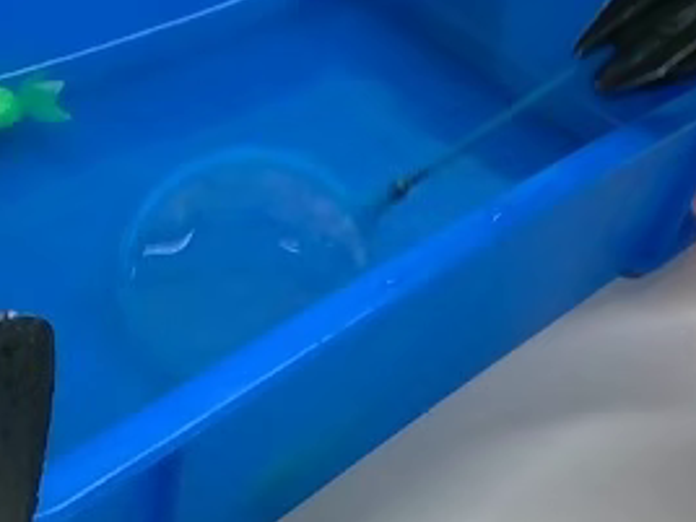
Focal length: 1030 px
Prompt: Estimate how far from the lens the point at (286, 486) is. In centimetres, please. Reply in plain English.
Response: The distance from the camera to the point at (286, 486) is 20.9 cm.

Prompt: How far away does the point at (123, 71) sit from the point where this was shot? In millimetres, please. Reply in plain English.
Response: Relative to the camera, the point at (123, 71) sits at a depth of 314 mm.

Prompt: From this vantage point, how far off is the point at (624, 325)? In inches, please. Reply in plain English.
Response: The camera sees the point at (624, 325) at a depth of 11.6 in.

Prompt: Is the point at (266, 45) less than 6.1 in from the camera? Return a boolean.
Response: false

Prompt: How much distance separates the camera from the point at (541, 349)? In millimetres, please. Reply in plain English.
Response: In this image, the depth of the point at (541, 349) is roughly 279 mm.

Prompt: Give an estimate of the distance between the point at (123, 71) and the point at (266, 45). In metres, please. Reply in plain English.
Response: The point at (266, 45) lies at a distance from the point at (123, 71) of about 0.053 m.

